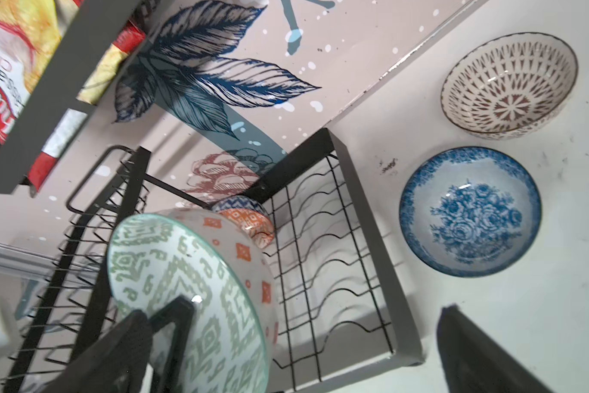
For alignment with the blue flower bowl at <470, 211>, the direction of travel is right.
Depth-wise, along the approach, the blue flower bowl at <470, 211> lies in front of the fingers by 18.4 cm.
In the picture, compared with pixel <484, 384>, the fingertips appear higher.
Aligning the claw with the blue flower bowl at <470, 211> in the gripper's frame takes 18.8 cm right and 9.7 cm down.
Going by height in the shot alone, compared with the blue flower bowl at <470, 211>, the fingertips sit lower.
